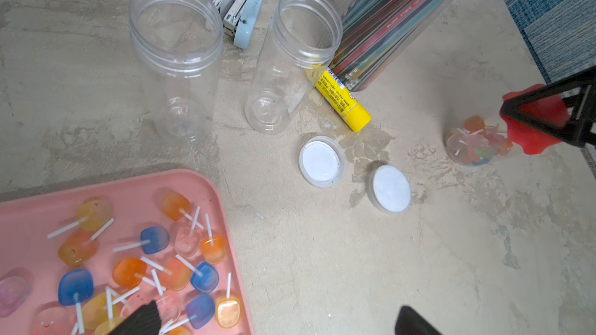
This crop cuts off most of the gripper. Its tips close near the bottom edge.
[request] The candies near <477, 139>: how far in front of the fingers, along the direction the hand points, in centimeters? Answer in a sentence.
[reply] Along the gripper's pointing direction, the candies near <477, 139> lies ahead of the fingertips by 23.9 centimeters.
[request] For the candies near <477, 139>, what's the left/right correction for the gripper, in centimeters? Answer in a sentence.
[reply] The horizontal offset in the image from the tool tip to the candies near <477, 139> is 25.4 centimeters right.
